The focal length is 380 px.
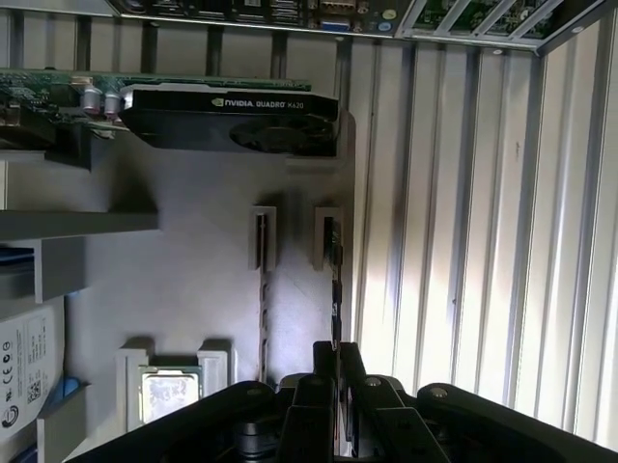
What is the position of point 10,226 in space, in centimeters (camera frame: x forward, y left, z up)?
(11.3, 8.9, 0.3)

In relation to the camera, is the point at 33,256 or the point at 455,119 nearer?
the point at 33,256

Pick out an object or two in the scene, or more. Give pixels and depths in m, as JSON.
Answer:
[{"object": "ram", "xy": [335, 280], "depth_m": 0.205}]

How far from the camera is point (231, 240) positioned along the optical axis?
8.88 inches

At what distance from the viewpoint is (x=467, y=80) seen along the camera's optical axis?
0.228 metres

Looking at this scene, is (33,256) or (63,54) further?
(63,54)

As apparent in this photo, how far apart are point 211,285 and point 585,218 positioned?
235 mm

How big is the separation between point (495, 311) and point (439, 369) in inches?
2.01

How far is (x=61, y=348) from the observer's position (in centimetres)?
21.8

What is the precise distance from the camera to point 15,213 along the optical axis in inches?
4.58

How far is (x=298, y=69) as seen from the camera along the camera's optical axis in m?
0.226

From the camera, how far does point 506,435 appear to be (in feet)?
0.285

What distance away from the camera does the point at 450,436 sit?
0.099 metres

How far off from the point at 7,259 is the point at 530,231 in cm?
29.1

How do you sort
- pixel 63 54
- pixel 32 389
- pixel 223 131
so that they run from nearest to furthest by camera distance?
pixel 223 131
pixel 32 389
pixel 63 54

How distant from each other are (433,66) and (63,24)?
222 millimetres

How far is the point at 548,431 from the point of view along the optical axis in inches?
3.37

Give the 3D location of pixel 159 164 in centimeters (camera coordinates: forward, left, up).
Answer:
(22.2, 8.8, 4.2)
